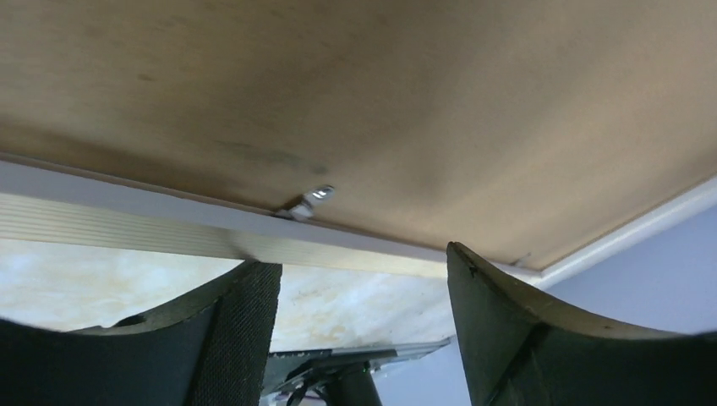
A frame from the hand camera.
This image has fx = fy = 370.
pixel column 546, row 299 distance from viewpoint	3 inches
depth to pixel column 619, row 267	23 inches
pixel column 385, row 58 distance to camera	4 inches
depth margin pixel column 530, row 265 over pixel column 387, row 112	10 inches
pixel column 161, row 50 z distance from camera	3 inches
pixel column 546, row 299 ↔ pixel column 619, row 267 distance	24 inches
pixel column 105, row 137 range from camera	3 inches
Euclidean distance pixel column 105, row 137 to pixel column 387, row 112	3 inches
